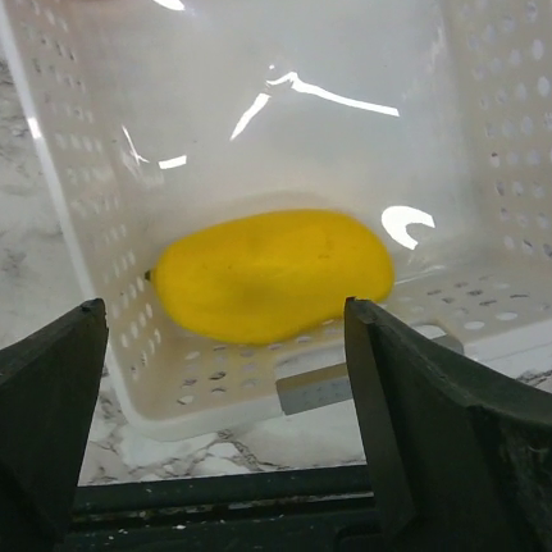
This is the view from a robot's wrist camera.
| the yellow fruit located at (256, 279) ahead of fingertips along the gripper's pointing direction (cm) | 5.9 |
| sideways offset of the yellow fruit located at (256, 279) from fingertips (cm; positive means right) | 1.1 |
